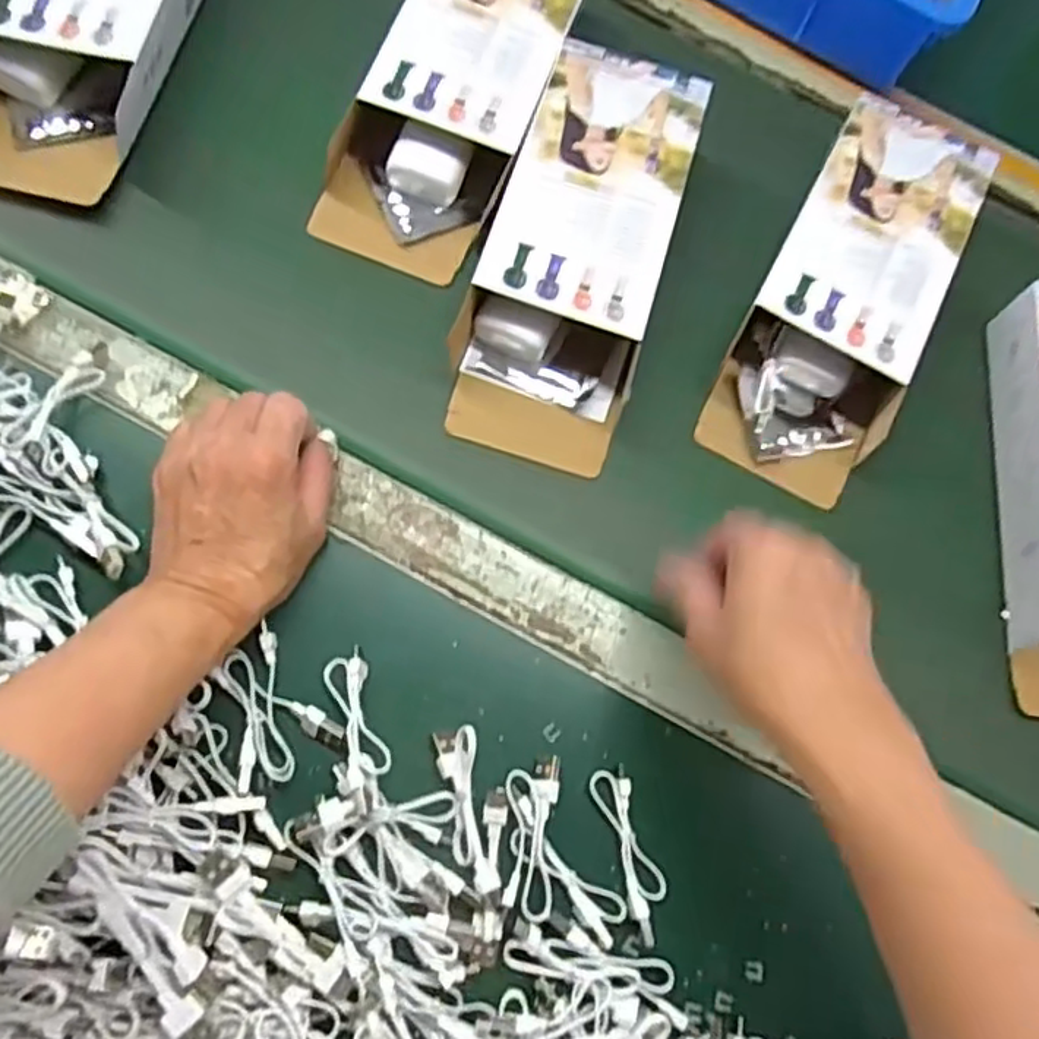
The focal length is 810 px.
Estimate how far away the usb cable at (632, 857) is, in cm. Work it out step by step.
Endpoints: (597, 770), (654, 946)
Actual size ~ 8.9 cm
Size in pixels = sqrt((654 - 597)**2 + (946 - 770)**2) = 185 px
Distance = focal length * actual size / size in pixels = 810 * 8.9 / 185 = 39.0 cm
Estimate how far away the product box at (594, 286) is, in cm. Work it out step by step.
Endpoints: (635, 58), (510, 456)
Actual size ~ 24.2 cm
Size in pixels = sqrt((635 - 510)**2 + (456 - 58)**2) = 417 px
Distance = focal length * actual size / size in pixels = 810 * 24.2 / 417 = 47.0 cm
